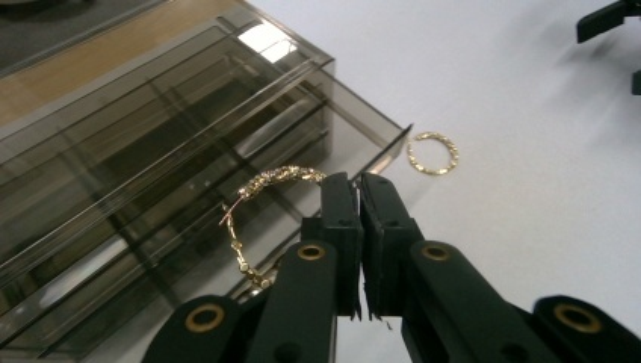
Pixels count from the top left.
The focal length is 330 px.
For this photo, is the spot at pixel 499,177 or the spot at pixel 457,38 closer to the camera? Answer: the spot at pixel 499,177
What is the distance between the spot at pixel 399,188 and the spot at pixel 499,177, measured point to point? Measure in m. No need to be exact. Answer: 0.09 m
How far is the spot at pixel 307,200 from me, looking through this camera? Measure in m. No need to be exact. Answer: 0.27 m
Quick one: depth of the spot at pixel 487,37? Measure in m. No need to be exact. Answer: 0.37 m
Of the two, the spot at pixel 108,118 and the spot at pixel 596,139, which one is farther back? Answer: the spot at pixel 596,139
how far away is the spot at pixel 399,188 from the camera in this shot
Measure in m. No need to be exact. Answer: 0.27 m
